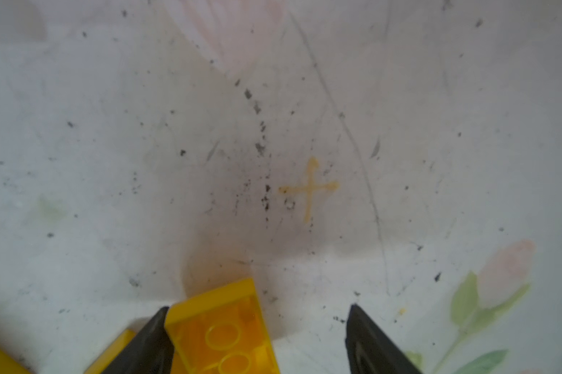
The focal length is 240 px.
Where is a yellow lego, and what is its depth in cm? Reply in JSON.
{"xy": [214, 325], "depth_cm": 8.3}
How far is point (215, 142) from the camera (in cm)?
9.3
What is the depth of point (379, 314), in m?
0.141
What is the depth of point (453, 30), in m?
0.096
